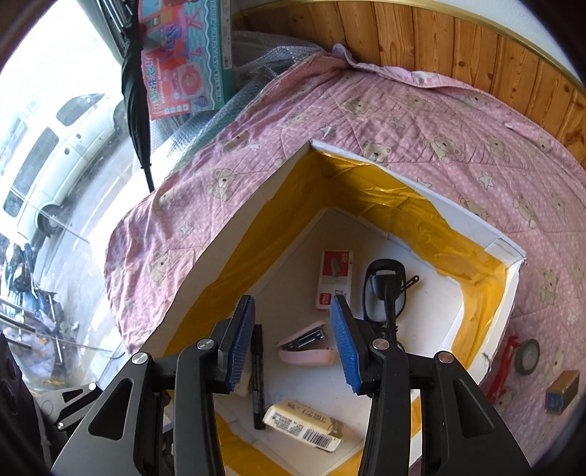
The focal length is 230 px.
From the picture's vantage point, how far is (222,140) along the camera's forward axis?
445mm

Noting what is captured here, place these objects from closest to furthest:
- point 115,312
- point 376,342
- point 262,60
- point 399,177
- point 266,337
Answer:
point 376,342
point 399,177
point 266,337
point 115,312
point 262,60

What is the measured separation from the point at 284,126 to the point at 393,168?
22.8cm

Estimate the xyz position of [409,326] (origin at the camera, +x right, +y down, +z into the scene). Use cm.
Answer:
(13.3, 9.3, 21.4)

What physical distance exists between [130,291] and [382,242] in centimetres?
43.9

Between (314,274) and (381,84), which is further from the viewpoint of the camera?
(381,84)

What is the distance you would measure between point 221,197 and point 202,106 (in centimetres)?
35.6

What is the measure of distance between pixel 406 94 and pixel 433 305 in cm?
41.2

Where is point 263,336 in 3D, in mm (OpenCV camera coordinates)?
(-32, 113, 255)

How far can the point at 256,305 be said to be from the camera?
27.3cm

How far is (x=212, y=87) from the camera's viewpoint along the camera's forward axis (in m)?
0.466

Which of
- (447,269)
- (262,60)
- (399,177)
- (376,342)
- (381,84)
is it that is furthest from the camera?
(262,60)

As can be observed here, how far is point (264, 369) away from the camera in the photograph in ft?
0.779

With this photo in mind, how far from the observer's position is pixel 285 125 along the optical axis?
1.315 feet

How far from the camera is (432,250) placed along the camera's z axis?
8.05 inches

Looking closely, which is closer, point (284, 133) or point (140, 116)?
point (284, 133)

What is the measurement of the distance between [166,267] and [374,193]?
0.341 metres

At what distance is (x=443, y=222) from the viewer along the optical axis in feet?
0.527

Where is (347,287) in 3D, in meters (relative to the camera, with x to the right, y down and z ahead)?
(0.063, 0.049, 0.241)

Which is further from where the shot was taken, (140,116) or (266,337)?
(140,116)

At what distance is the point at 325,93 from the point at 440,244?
39.5 centimetres

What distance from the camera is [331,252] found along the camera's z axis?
0.867ft

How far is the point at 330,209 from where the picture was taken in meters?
0.295
